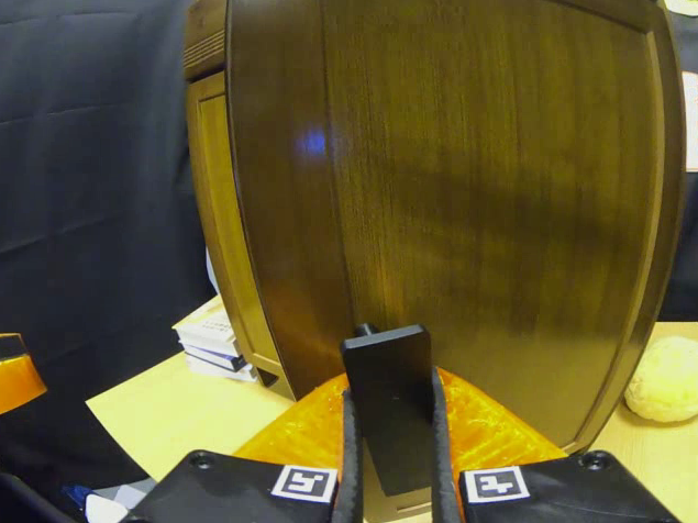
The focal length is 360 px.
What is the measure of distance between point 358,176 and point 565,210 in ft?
0.366

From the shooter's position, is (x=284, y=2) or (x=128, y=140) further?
(x=128, y=140)

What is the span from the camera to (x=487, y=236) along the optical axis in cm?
15.5

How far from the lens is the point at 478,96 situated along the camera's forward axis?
128 millimetres

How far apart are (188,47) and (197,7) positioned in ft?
0.241

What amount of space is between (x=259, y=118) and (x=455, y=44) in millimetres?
89

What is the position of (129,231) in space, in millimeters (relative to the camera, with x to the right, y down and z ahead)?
(-738, -89, 1006)

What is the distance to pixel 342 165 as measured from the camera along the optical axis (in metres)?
0.128

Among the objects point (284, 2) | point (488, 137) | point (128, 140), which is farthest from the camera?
point (128, 140)

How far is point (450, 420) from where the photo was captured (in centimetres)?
10.0

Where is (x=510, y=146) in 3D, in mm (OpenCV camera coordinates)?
(72, -58, 139)

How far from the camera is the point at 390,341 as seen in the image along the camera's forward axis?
0.116m

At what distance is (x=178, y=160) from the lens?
1.005 metres

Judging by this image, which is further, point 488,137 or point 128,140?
point 128,140

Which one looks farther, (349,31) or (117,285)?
(117,285)

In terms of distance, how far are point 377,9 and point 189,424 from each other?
0.693m

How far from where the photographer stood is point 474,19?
11.1 cm

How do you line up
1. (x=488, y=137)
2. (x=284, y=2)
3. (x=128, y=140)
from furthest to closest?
(x=128, y=140) > (x=488, y=137) > (x=284, y=2)

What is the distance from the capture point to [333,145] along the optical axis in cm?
12.5

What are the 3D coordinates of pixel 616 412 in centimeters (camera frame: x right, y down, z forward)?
(42.0, 30.5, 40.7)

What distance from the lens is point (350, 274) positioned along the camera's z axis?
14.5 centimetres

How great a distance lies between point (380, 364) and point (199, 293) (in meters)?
1.154

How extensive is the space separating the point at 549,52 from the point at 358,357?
0.569 ft
